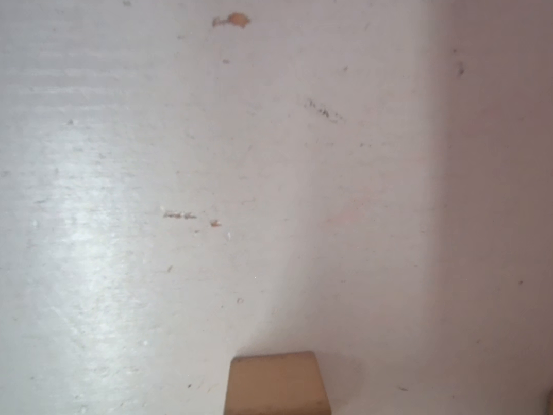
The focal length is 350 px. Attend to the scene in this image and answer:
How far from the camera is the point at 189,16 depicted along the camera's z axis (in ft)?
0.348

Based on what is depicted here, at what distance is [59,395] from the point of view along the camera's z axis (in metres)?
0.116

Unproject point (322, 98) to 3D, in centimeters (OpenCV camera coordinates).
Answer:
(1.4, -3.0, 10.9)

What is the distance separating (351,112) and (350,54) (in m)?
0.015

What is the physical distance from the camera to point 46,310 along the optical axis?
113 mm

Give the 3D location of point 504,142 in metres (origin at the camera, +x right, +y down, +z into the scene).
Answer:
(0.074, -0.019, 0.112)

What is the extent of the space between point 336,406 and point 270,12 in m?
0.123

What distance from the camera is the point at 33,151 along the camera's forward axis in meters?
0.108

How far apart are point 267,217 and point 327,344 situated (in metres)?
0.047

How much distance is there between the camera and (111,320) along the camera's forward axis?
11.4cm

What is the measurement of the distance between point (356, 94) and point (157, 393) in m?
0.114

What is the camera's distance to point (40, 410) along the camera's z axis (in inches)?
4.58

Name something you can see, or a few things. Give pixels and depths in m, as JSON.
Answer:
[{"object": "table", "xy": [23, 206], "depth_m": 0.110}]

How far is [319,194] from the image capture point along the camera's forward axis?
0.367 ft

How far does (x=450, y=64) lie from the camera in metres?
0.109
